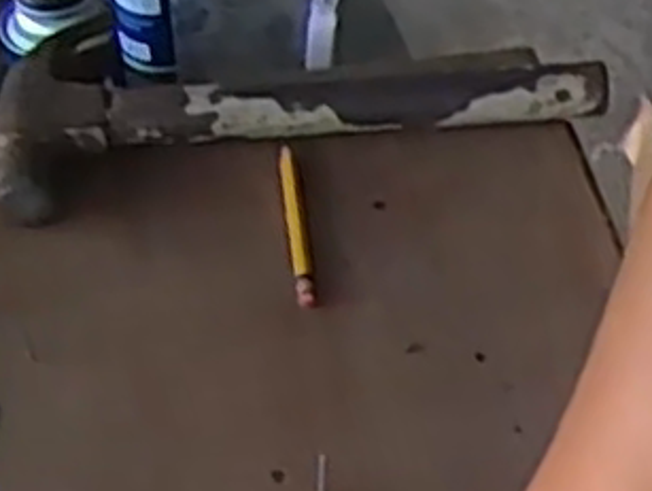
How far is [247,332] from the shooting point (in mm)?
605

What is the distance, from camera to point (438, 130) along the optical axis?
0.679m

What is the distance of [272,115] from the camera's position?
66.6cm

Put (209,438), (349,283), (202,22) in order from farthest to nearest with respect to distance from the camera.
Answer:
(202,22)
(349,283)
(209,438)

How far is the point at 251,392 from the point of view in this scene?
0.577 metres

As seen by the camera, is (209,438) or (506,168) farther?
(506,168)

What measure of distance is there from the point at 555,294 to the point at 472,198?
0.070m

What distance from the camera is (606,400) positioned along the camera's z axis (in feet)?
1.323

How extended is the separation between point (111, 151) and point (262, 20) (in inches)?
6.43

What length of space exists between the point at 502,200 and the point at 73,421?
0.228 metres

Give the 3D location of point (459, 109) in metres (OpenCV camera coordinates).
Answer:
(0.065, -0.066, 0.671)

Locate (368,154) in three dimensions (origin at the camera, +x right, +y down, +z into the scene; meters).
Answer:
(0.021, -0.044, 0.673)

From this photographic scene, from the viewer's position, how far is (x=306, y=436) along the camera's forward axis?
0.562 metres

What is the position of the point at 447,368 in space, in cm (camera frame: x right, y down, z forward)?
(5.2, 5.3, 58.9)

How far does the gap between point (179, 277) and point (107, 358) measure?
0.055m

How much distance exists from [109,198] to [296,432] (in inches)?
6.21

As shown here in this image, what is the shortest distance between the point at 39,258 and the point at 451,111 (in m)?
0.208

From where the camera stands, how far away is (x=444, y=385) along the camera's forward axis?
0.583 meters

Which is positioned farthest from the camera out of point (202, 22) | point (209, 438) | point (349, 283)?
point (202, 22)

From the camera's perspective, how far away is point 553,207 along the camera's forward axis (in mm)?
661

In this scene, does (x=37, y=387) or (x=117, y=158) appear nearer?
(x=37, y=387)

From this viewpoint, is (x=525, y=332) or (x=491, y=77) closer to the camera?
(x=525, y=332)

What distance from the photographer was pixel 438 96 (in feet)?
2.202
